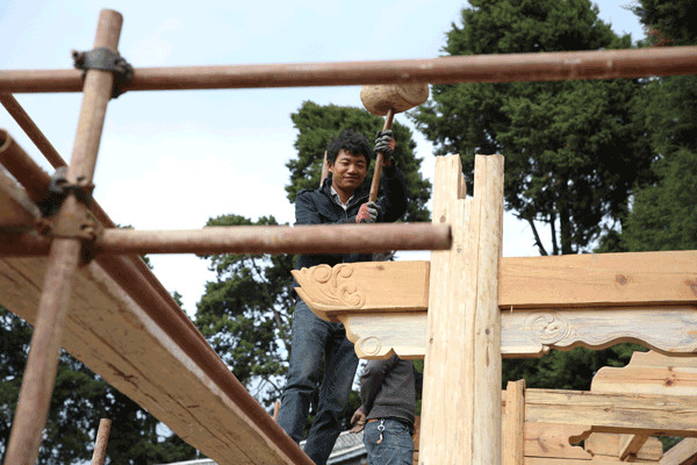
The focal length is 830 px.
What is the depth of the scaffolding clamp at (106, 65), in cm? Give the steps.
Edge pixels: (72, 51), (124, 91)
Actual size: about 14.2 cm
Size in pixels = sqrt((124 - 72)^2 + (91 - 51)^2) = 66 px
Depth = focal length * actual size / size in pixels = 830 * 14.2 / 66 = 178.6 cm
